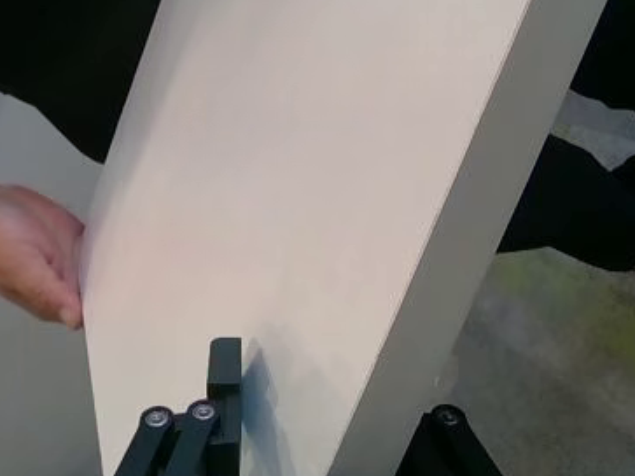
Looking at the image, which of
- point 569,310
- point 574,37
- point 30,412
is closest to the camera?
point 574,37

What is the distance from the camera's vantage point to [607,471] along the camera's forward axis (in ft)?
3.160

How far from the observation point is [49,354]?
56.07 inches

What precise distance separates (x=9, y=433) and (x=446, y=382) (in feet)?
3.026

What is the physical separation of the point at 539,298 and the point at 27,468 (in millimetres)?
1135

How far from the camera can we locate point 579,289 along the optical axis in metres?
1.066

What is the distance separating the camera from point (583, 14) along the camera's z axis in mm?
119

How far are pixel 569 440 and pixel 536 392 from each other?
8.9 cm

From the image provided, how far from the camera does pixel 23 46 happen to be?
1.675 ft

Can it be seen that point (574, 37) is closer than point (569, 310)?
Yes

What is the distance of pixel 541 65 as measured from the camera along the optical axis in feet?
0.385

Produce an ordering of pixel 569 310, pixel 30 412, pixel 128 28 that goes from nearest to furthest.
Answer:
1. pixel 128 28
2. pixel 569 310
3. pixel 30 412

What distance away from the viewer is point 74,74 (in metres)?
0.539

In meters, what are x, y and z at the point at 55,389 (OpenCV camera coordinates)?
(-0.567, 0.327, 1.459)

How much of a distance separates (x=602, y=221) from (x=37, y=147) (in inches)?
38.88

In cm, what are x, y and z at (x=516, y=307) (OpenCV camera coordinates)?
(32.3, 11.1, 116.5)

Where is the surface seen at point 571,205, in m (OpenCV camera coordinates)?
(0.271, -0.036, 0.764)

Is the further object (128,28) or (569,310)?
(569,310)

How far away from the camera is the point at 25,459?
1486mm

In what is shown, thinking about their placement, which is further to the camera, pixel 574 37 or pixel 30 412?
pixel 30 412

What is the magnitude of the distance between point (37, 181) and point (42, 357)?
0.389 meters

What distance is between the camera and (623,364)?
981mm

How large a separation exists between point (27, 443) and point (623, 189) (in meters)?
1.286
